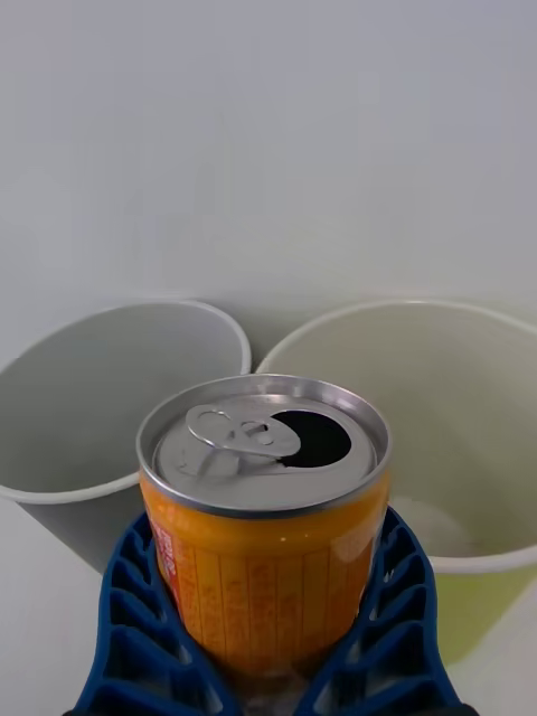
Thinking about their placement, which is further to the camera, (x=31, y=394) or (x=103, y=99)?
(x=31, y=394)

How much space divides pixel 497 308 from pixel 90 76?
0.332 meters

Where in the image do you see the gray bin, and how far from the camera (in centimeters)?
(101,414), 41.2 centimeters

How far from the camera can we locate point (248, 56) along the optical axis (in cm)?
26.8

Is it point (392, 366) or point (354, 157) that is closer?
point (354, 157)

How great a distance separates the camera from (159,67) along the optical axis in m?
0.286

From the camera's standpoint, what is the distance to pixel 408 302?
1.082ft

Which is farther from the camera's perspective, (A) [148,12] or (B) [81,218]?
(B) [81,218]

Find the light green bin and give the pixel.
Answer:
(448, 425)

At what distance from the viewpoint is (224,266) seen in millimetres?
363

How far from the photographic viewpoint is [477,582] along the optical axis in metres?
0.190

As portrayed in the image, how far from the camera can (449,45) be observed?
0.771ft

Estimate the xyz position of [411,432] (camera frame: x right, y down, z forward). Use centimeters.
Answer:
(13.0, 6.3, 38.8)

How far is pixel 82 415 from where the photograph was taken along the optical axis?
399 mm

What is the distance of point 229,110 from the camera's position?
0.950 feet

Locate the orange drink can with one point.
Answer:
[265, 508]

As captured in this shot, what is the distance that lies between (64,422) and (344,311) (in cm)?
25.8

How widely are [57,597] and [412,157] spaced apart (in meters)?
0.486

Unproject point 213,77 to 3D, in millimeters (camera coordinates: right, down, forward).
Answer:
(-33, -183, 281)

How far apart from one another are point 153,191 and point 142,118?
51 mm
